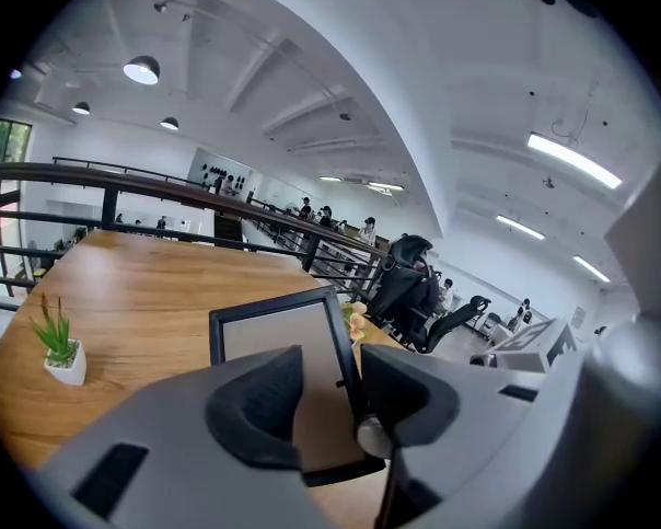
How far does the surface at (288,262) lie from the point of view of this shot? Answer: Approximately 0.93 m.
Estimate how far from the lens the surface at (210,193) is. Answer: Approximately 0.67 m.
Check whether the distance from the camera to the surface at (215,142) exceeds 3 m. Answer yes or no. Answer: Yes.
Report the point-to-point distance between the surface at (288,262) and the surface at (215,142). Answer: Approximately 5.55 m.
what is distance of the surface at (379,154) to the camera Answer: Approximately 3.66 m.
